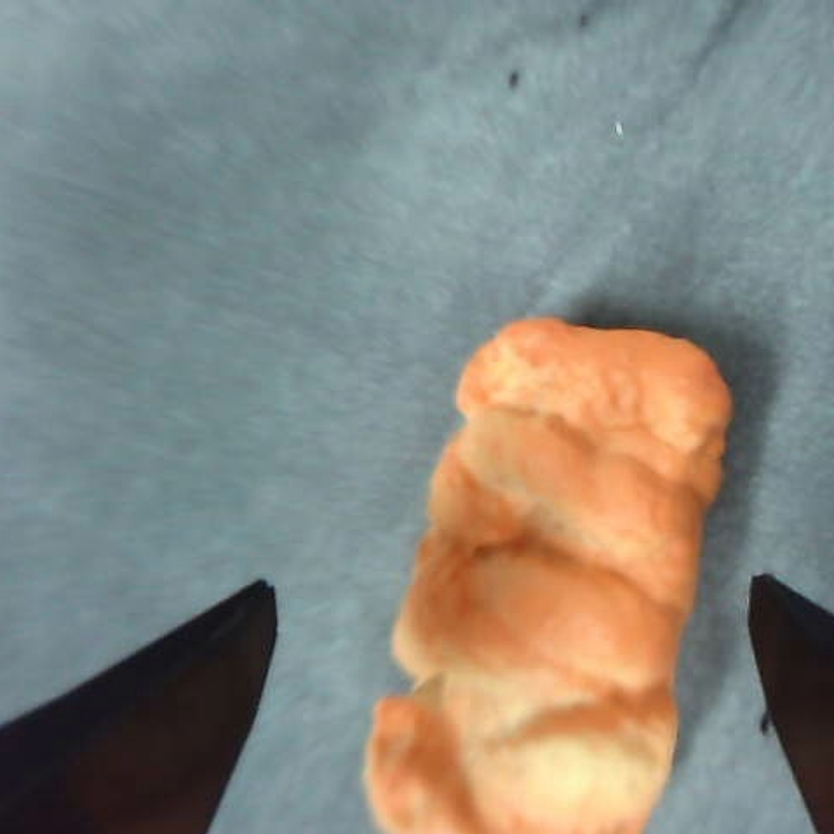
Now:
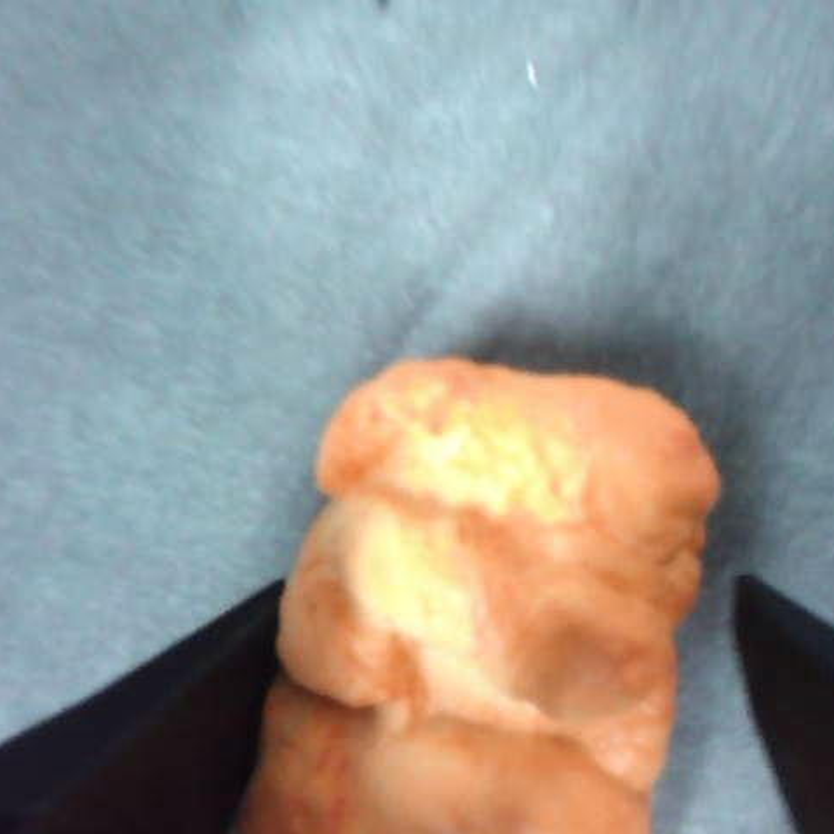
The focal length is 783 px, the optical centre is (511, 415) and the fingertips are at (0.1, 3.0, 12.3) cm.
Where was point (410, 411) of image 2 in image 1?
[518, 350]
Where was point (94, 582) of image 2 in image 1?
[303, 489]
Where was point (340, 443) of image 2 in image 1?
[473, 377]
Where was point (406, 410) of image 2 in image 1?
[516, 350]
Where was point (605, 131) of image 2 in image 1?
[671, 167]
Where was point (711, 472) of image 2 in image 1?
[730, 397]
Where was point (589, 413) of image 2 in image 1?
[639, 352]
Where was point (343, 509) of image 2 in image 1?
[474, 423]
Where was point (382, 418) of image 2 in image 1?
[500, 358]
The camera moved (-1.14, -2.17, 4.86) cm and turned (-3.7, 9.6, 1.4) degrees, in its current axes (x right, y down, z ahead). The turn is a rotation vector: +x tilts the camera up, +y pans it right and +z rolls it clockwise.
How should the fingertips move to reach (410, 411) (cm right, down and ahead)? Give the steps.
In image 1: (518, 350)
Lens distortion: small
With the camera's turn undone = (518, 350) rotated by (3.7, -9.6, -1.4) degrees = (383, 299)
Disparity in y = 299 − 411 = -112 px
Pixels from centre = 299 − 415 = -116 px
Depth = (focal length × move down − pixels from centre × move ahead) ÷ disparity = (783 × (-2.17) − (-116) × 4.86) ÷ (-112) = (-1699.11 − (-563.76)) ÷ (-112) = -1135.35 ÷ (-112) = 10.1 cm
Right of the camera = (x − centre x) × depth ÷ focal length = (410 − 511) × 10.1 ÷ 783 = -1.3 cm
Down from the camera = (y − centre y) × depth ÷ focal length = (411 − 415) × 10.1 ÷ 783 = -0.1 cm
From the fingertips = (right, down, depth) − fingertips = (-1.3, -0.1, 10.1) − (0.1, 3.0, 12.3) = (-1.4, -3.1, -2.2) cm
Would the fingertips close on that exact spot? no
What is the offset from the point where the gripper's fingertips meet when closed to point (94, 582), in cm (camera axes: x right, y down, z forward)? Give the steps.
In image 1: (303, 489)
Lens distortion: small
With the camera's turn undone = (303, 489) rotated by (3.7, -9.6, -1.4) degrees = (157, 448)
Disparity in y = 448 − 582 = -134 px
Pixels from centre = 448 − 415 = 33 px
Depth = (focal length × move down − pixels from centre × move ahead) ÷ disparity = (783 × (-2.17) − 33 × 4.86) ÷ (-134) = (-1699.11 − 160.38) ÷ (-134) = -1859.49 ÷ (-134) = 13.9 cm
Right of the camera = (x − centre x) × depth ÷ focal length = (94 − 511) × 13.9 ÷ 783 = -7.4 cm
Down from the camera = (y − centre y) × depth ÷ focal length = (582 − 415) × 13.9 ÷ 783 = 3.0 cm
From the fingertips = (right, down, depth) − fingertips = (-7.4, 3.0, 13.9) − (0.1, 3.0, 12.3) = (-7.5, 0.0, 1.6) cm
Would the fingertips close on that exact spot? no
